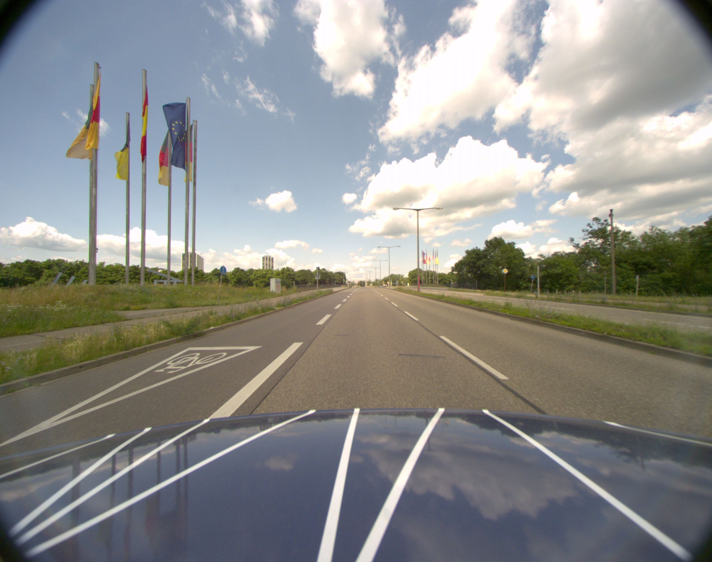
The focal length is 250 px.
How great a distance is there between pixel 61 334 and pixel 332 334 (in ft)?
29.8

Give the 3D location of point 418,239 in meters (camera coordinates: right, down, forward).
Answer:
(7.09, -5.13, 28.98)

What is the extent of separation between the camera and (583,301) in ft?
55.9

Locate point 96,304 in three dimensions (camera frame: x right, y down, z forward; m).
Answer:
(-16.50, 1.30, 15.78)

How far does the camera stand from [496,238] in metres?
46.5

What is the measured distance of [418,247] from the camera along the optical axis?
29.0 metres

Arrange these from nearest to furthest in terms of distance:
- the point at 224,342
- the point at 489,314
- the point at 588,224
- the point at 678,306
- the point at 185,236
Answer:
the point at 224,342 → the point at 489,314 → the point at 678,306 → the point at 185,236 → the point at 588,224

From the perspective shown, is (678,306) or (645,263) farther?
(645,263)

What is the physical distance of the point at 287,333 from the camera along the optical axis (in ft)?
28.7

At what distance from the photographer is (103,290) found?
59.4 feet

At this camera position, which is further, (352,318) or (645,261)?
(645,261)

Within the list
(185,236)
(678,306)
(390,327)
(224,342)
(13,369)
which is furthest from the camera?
(185,236)

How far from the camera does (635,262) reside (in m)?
30.9

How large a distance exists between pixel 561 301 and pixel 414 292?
42.4ft

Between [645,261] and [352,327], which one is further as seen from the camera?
[645,261]

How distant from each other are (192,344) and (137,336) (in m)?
1.33

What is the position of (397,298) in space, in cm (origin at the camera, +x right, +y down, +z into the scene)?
(380, 135, 2367)

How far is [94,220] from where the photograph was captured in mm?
20696

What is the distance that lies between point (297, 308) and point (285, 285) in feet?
78.9

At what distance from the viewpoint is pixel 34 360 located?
4.97 m

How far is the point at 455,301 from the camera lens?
15.7m

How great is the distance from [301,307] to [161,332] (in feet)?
36.4

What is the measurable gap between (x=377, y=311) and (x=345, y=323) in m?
3.97
